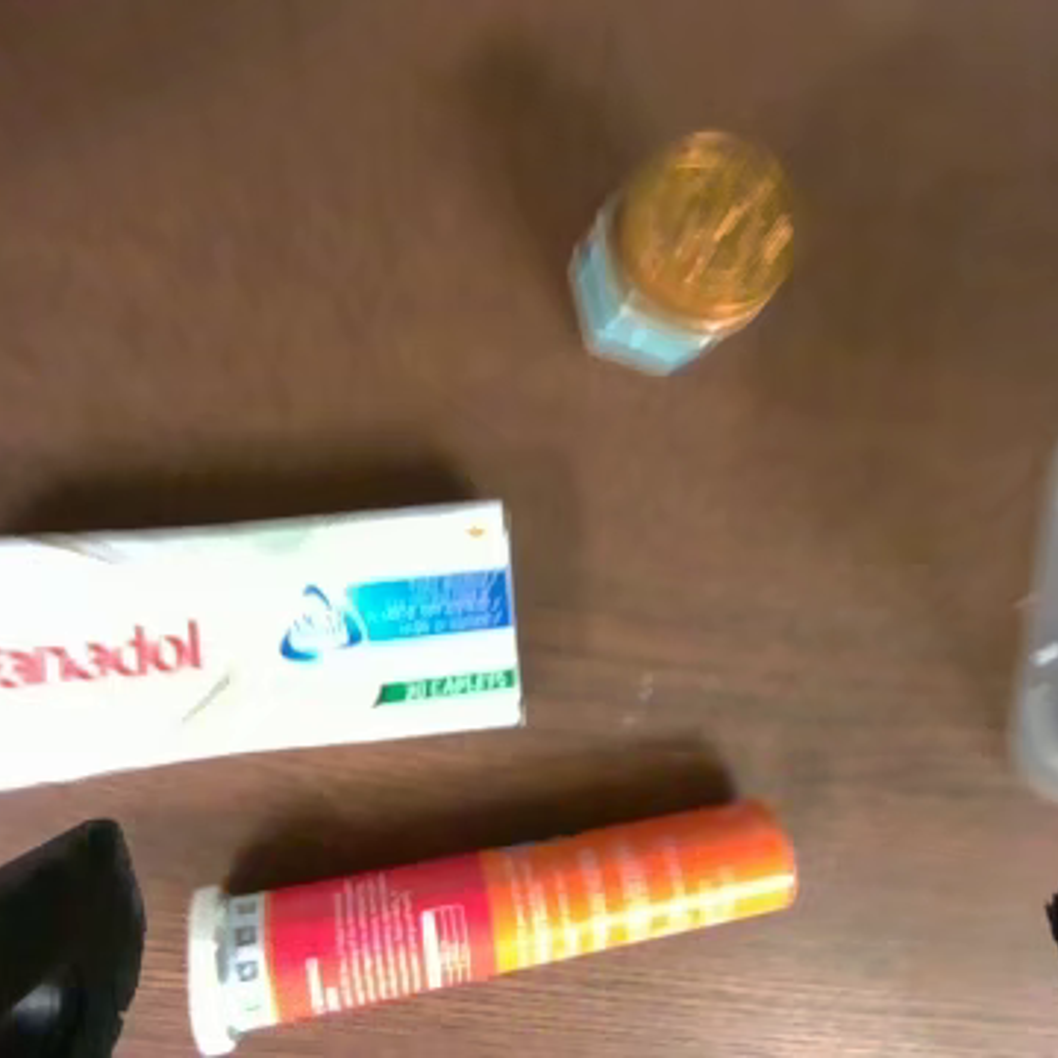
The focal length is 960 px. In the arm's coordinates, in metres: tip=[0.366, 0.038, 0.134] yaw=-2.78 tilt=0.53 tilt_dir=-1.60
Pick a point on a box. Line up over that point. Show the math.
Box: at (177, 645)
Where the gripper would land: (487, 694)
Gap right in the image ≈ -0.065 m
Gap up in the image ≈ 0.012 m
Image right, in the arm's axes = (cos(yaw), sin(yaw)) = (cos(-2.78), sin(-2.78)) = (-0.935, -0.354)
Image up, in the arm's axes = (-sin(yaw), cos(yaw)) = (0.354, -0.935)
Move = gap right × image right + gap up × image up = -0.065 × (-0.935, -0.354) + 0.012 × (0.354, -0.935) = (0.065, 0.012) m
Goal = tip + move = (0.366, 0.038) + (0.065, 0.012) = (0.431, 0.050) m
Distance to move = √(0.065² + 0.012²) = 0.066 m
Lined up before moving (within 0.02 m)? 0.066 ≥ 0.02, so no
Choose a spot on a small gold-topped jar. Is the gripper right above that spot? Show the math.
Small gold-topped jar: at (686, 251)
Where the gripper would land: (487, 694)
Gap right in the image ≈ 0.039 m
Gap up in the image ≈ 0.097 m
Image right, in the arm's axes = (cos(yaw), sin(yaw)) = (cos(-2.78), sin(-2.78)) = (-0.935, -0.354)
Image up, in the arm's axes = (-sin(yaw), cos(yaw)) = (0.354, -0.935)
Move = gap right × image right + gap up × image up = 0.039 × (-0.935, -0.354) + 0.097 × (0.354, -0.935) = (-0.002, -0.105) m
Goal = tip + move = (0.366, 0.038) + (-0.002, -0.105) = (0.364, -0.067) m
Distance to move = √((-0.002)² + (-0.105)²) = 0.105 m
Lined up (within 0.02 m)? 0.105 ≥ 0.02, so no
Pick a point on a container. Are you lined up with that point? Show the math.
Container: at (333, 944)
Where the gripper would land: (487, 694)
Gap right in the image ≈ -0.032 m
Gap up in the image ≈ -0.053 m
Image right, in the arm's axes = (cos(yaw), sin(yaw)) = (cos(-2.78), sin(-2.78)) = (-0.935, -0.354)
Image up, in the arm's axes = (-sin(yaw), cos(yaw)) = (0.354, -0.935)
Move = gap right × image right + gap up × image up = -0.032 × (-0.935, -0.354) + (-0.053) × (0.354, -0.935) = (0.011, 0.061) m
Goal = tip + move = (0.366, 0.038) + (0.011, 0.061) = (0.377, 0.099) m
Distance to move = √(0.011² + 0.061²) = 0.062 m
Lined up (within 0.02 m)? 0.062 ≥ 0.02, so no
